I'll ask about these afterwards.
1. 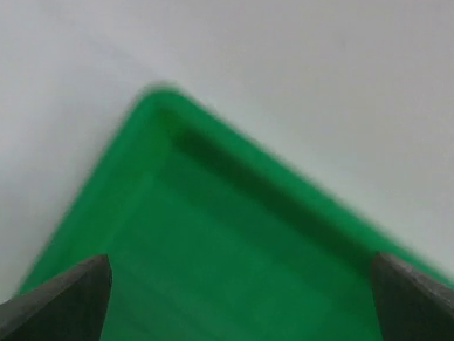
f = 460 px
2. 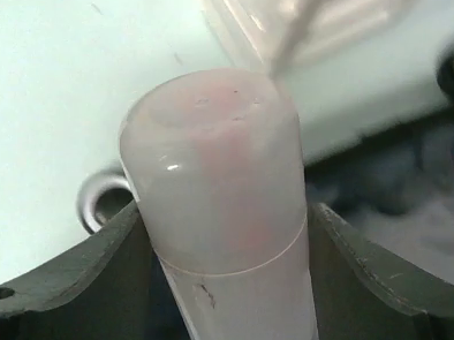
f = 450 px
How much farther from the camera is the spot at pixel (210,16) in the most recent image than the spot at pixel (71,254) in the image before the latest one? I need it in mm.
110 millimetres

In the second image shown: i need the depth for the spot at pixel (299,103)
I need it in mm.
Around 406 millimetres

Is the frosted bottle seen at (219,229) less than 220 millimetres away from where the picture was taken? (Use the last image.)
Yes

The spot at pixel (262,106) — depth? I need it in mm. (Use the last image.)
Around 117 millimetres

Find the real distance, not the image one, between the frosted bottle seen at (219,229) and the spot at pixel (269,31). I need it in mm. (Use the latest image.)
Around 210 millimetres

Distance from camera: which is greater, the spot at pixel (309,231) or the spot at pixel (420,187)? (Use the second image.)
The spot at pixel (420,187)

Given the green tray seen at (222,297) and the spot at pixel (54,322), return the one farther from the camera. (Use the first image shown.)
The green tray seen at (222,297)

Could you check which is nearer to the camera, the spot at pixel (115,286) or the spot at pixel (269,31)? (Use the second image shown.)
The spot at pixel (115,286)

